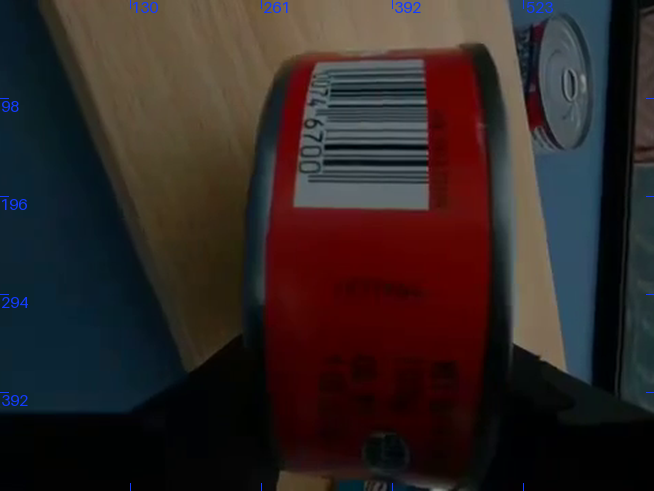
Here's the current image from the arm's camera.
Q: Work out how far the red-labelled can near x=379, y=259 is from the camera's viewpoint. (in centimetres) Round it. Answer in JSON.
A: {"estimate_cm": 6}
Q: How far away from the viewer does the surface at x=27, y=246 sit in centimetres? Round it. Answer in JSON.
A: {"estimate_cm": 12}
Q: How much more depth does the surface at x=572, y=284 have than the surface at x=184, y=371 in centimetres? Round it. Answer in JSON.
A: {"estimate_cm": 22}
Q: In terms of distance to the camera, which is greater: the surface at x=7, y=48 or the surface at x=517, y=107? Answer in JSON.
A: {"estimate": "surface at x=517, y=107"}
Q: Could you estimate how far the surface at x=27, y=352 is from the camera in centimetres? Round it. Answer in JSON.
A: {"estimate_cm": 12}
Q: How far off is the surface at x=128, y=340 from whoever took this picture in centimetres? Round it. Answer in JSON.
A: {"estimate_cm": 14}
